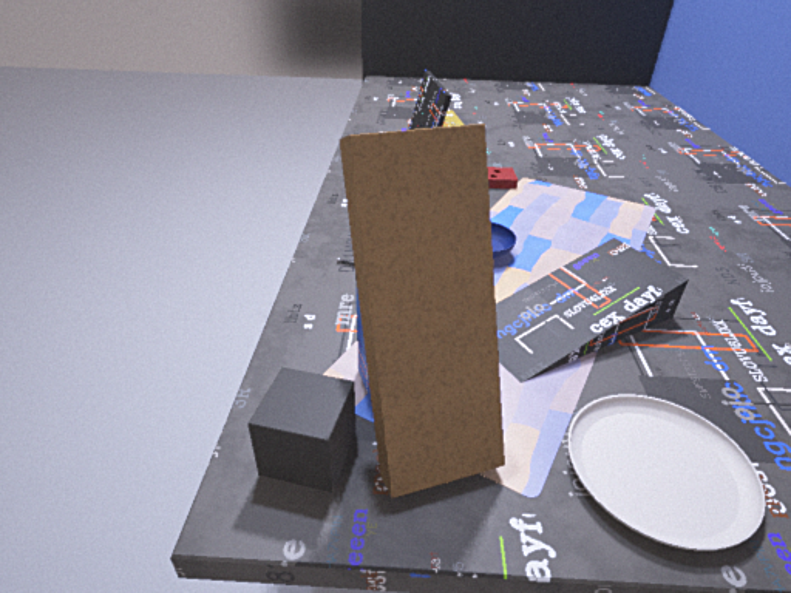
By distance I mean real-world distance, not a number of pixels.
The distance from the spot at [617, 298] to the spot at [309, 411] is 13 in.
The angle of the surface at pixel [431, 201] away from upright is 23 degrees.
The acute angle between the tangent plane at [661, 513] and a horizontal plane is 0 degrees.
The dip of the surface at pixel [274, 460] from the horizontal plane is 90 degrees.
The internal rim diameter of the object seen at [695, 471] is 5 in.
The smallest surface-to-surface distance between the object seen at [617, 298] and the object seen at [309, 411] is 6 in.
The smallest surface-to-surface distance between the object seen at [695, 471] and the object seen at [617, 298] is 2 in.
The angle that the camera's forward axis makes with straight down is 55 degrees.
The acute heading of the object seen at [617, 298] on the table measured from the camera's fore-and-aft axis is 60 degrees.
